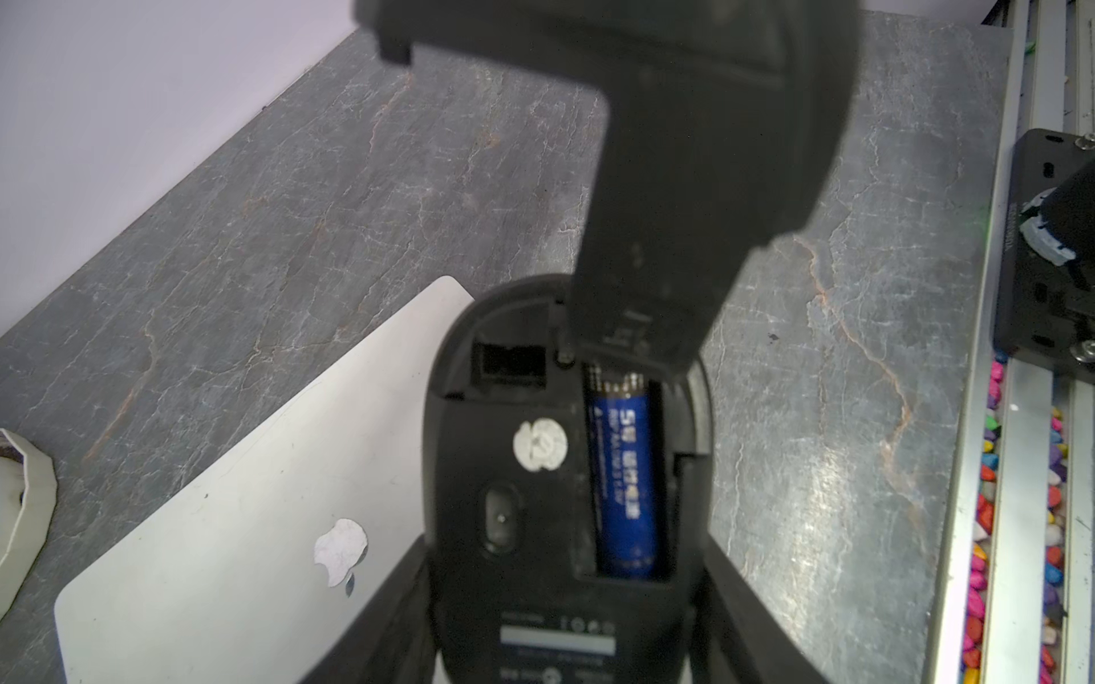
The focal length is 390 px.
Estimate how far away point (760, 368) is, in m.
0.251
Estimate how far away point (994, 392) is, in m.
0.233
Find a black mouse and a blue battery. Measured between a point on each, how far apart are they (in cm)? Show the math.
Black mouse: pixel (532, 473), depth ≈ 6.9 cm
Blue battery: pixel (625, 473), depth ≈ 6.9 cm
Gap in the image plane ≈ 1.7 cm
Depth gap = 6.9 - 6.9 = 0.0 cm
Total distance = √(gap in the image plane² + depth gap²) = √(1.7² + 0.0²) = 1.7 cm
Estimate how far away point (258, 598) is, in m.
0.227
